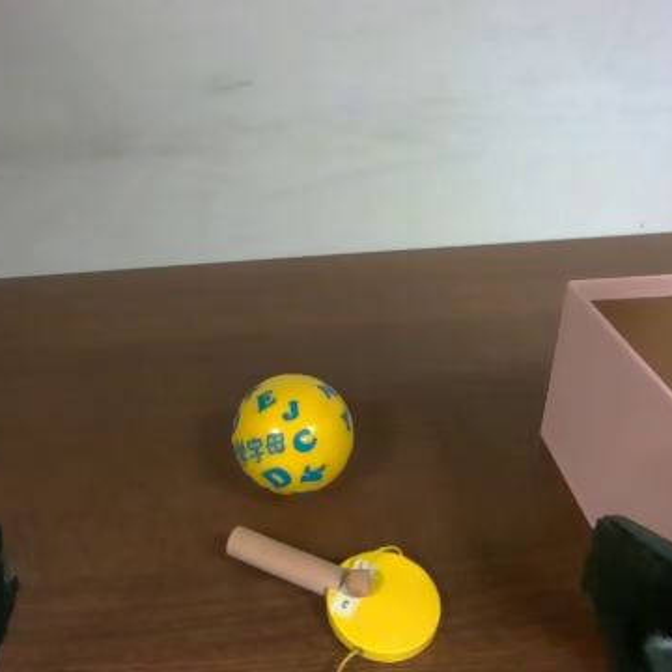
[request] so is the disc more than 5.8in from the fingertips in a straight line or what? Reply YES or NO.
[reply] YES
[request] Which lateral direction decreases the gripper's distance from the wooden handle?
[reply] Left
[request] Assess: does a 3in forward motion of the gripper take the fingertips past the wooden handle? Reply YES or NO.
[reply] NO
